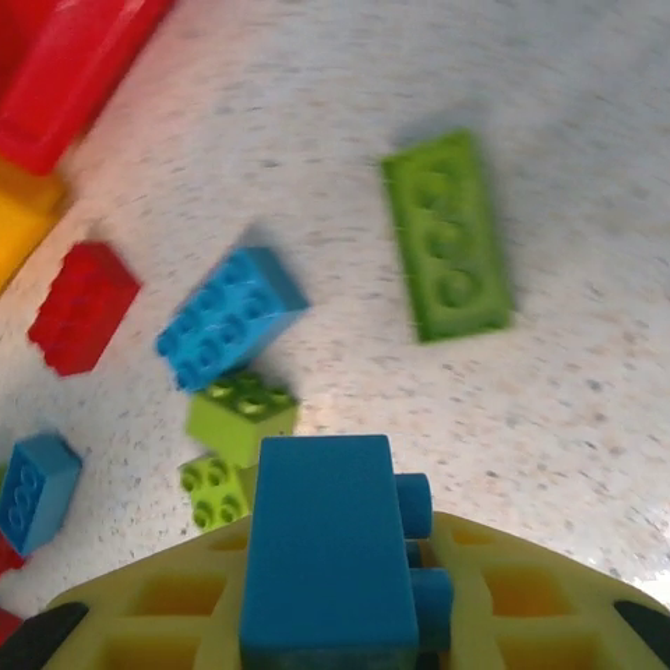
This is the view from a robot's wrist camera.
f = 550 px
Panning a tight window horizontally from the binned green brick at pixel column 443, row 208 toward the binned blue brick at pixel column 43, row 468: is that a pan to the left or right? Format: JSON Answer: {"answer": "left"}
Towing the binned blue brick at pixel column 43, row 468 and the binned green brick at pixel column 443, row 208 away from the lens together, is the binned blue brick at pixel column 43, row 468 the trailing one? Format: JSON Answer: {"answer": "no"}
A hand reaching in from which edge of the photo is more likely to knock the binned blue brick at pixel column 43, row 468, right or left? Format: JSON Answer: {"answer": "left"}
